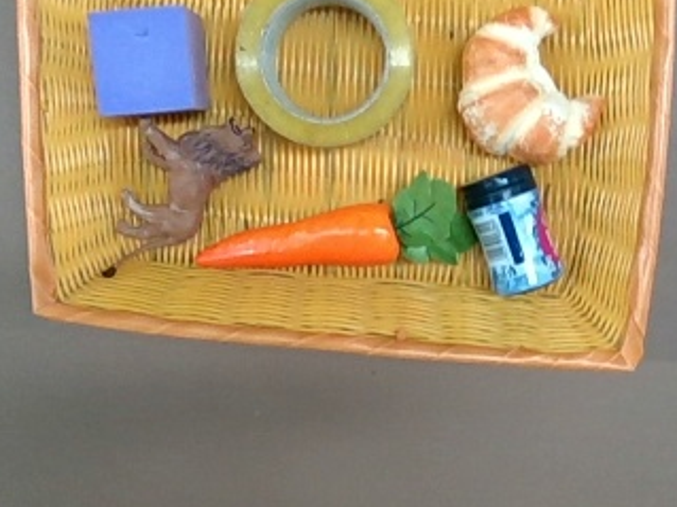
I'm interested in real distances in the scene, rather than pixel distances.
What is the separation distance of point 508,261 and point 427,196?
0.067 m

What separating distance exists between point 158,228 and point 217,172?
56mm

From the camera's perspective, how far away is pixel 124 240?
58.1 cm

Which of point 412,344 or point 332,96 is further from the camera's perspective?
point 332,96

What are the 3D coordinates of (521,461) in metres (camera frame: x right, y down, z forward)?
(0.130, 0.148, 0.573)

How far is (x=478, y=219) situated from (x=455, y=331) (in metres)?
0.074

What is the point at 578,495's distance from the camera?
572 mm

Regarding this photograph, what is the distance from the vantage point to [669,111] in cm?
48.6

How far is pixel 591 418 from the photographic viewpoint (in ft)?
1.855

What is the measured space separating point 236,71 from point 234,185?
8.4 cm

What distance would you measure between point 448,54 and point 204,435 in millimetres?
317

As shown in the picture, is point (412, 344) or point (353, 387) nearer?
point (412, 344)

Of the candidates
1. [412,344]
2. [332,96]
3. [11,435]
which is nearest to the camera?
[412,344]

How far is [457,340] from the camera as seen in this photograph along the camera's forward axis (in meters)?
0.517

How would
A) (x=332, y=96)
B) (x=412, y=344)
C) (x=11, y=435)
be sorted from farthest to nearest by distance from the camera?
(x=11, y=435)
(x=332, y=96)
(x=412, y=344)

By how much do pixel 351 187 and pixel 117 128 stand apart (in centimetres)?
16.3

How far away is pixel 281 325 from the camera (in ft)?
1.715

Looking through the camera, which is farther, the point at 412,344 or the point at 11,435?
the point at 11,435

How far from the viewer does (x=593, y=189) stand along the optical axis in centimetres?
54.1

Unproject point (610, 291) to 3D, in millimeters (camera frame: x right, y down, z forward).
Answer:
(177, 25, 525)

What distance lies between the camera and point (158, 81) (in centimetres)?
51.4

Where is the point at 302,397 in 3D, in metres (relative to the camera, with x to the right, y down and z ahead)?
(-0.025, 0.103, 0.584)

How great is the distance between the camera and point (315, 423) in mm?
585
